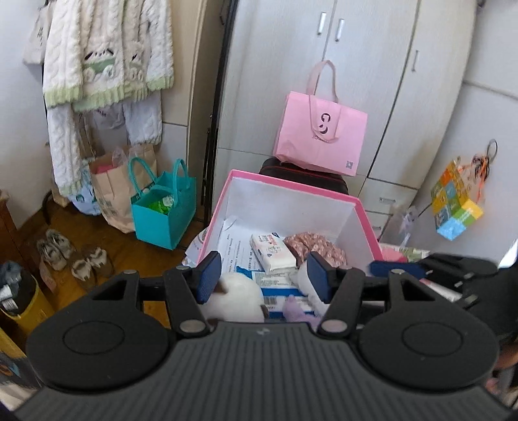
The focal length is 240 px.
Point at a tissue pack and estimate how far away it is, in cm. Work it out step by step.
Pixel: (271, 253)
Edges: (258, 260), (285, 244)
Size in pixels = √((285 − 258)² + (260 − 244)²) = 31 px
Actual size ≈ 4.6 cm
Depth = focal length × actual size ÷ size in pixels = 240 × 4.6 ÷ 31 = 35.6 cm
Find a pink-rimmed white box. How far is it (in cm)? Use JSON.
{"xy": [291, 185], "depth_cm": 34.8}
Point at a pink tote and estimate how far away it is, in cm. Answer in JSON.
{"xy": [320, 139], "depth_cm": 83.0}
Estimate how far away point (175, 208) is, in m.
0.86
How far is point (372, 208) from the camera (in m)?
1.15
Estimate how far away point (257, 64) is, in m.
0.80
